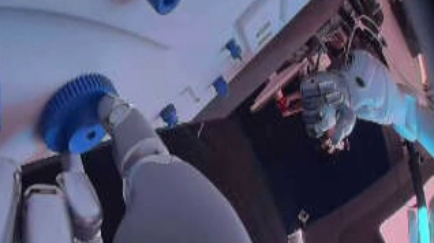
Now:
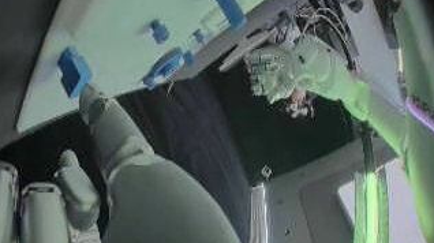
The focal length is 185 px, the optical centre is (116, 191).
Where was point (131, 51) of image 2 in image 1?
[128, 59]
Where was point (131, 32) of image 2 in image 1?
out of view
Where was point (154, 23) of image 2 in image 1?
out of view
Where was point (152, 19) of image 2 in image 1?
out of view
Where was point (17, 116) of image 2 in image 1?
out of view
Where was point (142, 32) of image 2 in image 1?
out of view
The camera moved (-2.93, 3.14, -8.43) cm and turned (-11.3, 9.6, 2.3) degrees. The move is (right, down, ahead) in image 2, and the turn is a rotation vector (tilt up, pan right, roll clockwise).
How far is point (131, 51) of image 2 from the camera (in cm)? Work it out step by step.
Match in image 1: (128, 59)
Lens distortion: too large to triangulate
Depth by eye ≈ 18.0 cm
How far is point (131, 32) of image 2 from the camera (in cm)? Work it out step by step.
Match in image 1: out of view, so can't triangulate
Depth by eye ≈ 12.3 cm
